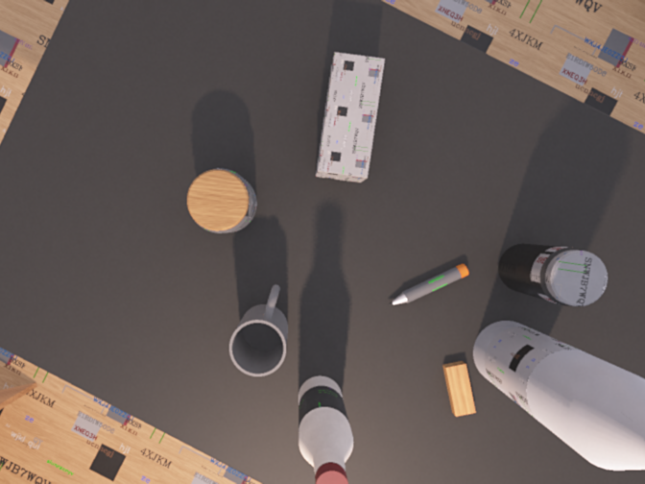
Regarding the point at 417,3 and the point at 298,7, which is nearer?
the point at 298,7

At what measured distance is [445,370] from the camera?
672 mm

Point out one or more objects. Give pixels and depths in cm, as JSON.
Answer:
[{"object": "bottle", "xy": [587, 402], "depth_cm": 44.2}, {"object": "marker", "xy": [431, 284], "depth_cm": 66.2}, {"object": "mug", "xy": [260, 339], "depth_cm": 66.5}, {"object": "box", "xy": [349, 117], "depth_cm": 59.8}]

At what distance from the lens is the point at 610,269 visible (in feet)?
2.266

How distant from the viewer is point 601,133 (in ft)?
2.243

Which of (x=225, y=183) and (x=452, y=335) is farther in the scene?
(x=452, y=335)

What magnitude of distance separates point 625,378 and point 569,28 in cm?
130.0

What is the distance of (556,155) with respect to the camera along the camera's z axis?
0.681 m

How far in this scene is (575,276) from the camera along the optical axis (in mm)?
546

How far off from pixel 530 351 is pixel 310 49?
1.522ft

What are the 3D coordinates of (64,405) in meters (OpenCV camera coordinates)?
(-0.771, 0.489, 1.397)

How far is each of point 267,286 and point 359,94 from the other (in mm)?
278

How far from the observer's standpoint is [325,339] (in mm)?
673

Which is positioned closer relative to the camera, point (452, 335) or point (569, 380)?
point (569, 380)

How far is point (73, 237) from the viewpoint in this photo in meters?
0.650

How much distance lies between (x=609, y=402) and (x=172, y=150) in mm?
562

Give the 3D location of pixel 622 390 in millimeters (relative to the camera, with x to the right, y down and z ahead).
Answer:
(253, 126, 436)

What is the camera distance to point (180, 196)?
0.656 m
